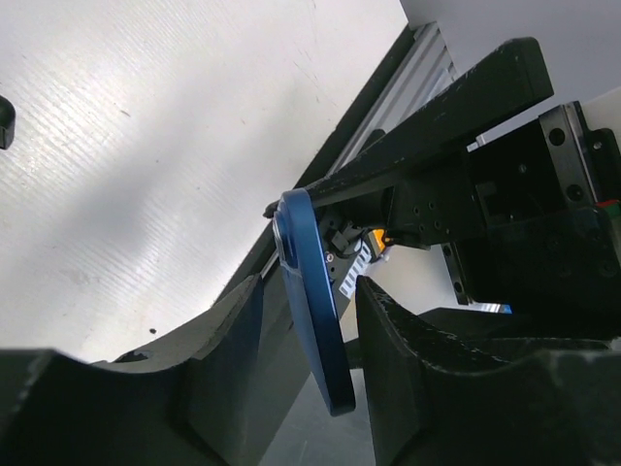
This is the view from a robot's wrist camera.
The distance from the camera to the surface at (373, 347) comes out to 10.7 cm.
From the viewpoint of this photo, the surface at (224, 357) is 8.9 cm away.
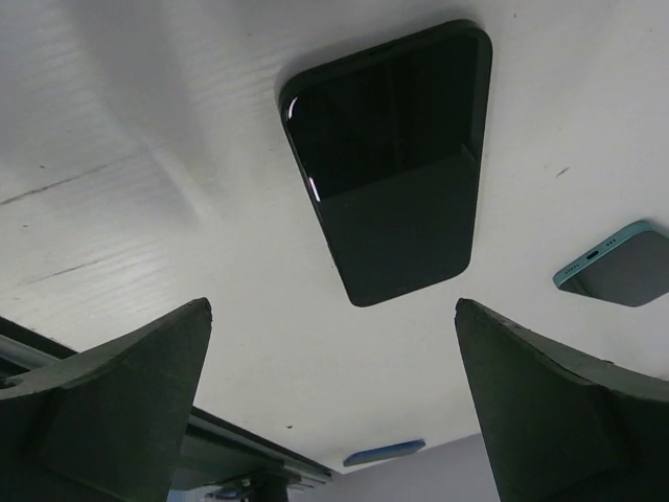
The distance from the camera to the surface at (312, 157) comes out to 14.4 cm.
From the viewpoint of this photo, the surface at (546, 70) is 14.4 cm away.
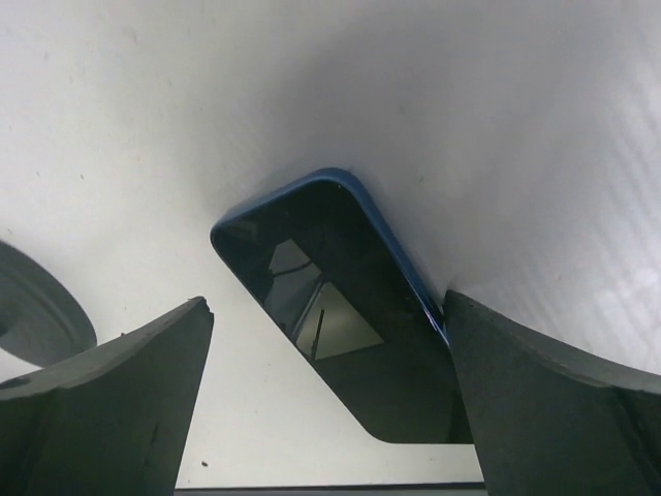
The distance from the camera to the surface at (229, 104) comes out to 13.4 cm.
From the viewpoint of this photo, the surface at (59, 431) is 6.7 cm away.
